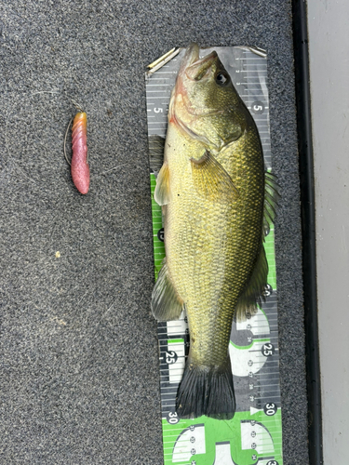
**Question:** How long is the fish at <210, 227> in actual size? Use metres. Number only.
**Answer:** 0.291

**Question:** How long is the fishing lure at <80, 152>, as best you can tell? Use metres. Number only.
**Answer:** 0.070

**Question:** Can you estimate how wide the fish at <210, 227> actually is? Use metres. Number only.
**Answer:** 0.080

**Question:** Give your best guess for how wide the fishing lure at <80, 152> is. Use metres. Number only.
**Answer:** 0.012

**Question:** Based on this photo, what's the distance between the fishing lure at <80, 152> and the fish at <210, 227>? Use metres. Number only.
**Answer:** 0.135

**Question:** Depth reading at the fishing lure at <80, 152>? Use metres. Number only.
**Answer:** 0.449

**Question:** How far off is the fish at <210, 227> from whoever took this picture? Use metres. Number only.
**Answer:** 0.406

